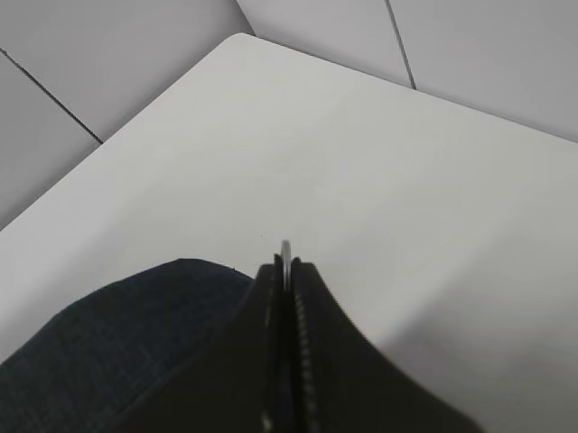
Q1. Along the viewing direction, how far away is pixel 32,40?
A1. About 61.5 centimeters.

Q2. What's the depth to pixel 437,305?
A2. About 30.3 centimeters from the camera.

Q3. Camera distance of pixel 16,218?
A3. Depth: 70.7 centimeters.

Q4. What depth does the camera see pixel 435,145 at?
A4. 39.1 centimeters from the camera.

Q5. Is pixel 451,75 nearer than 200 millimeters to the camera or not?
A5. nope

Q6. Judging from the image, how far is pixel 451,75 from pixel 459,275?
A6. 18.6 centimeters

